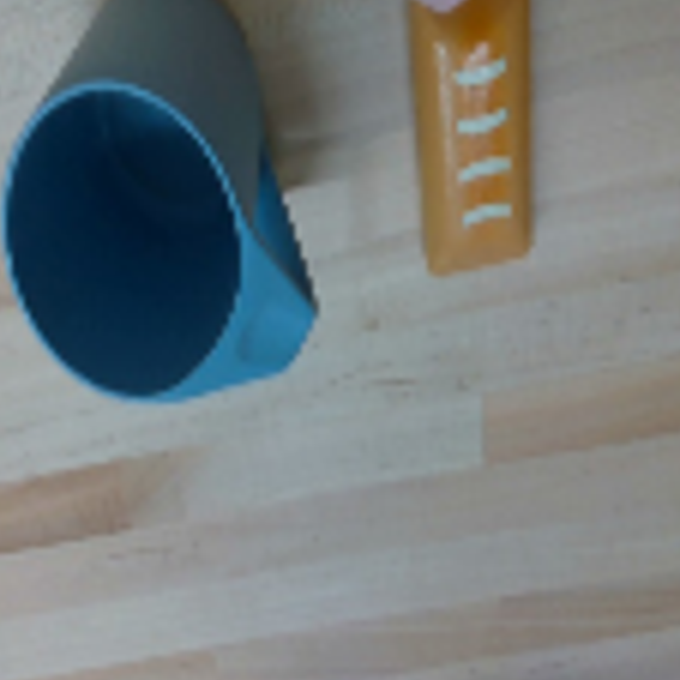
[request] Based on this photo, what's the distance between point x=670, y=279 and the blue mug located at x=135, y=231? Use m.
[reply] They're about 0.252 m apart.
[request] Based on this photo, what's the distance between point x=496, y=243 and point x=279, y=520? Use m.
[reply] They're about 0.169 m apart.
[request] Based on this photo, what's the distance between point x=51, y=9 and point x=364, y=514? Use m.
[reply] They're about 0.242 m apart.
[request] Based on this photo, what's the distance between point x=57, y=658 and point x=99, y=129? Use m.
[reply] They're about 0.252 m apart.
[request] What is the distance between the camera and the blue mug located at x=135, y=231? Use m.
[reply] It's about 0.322 m away.
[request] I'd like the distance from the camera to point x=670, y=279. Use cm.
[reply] About 36.3 cm.
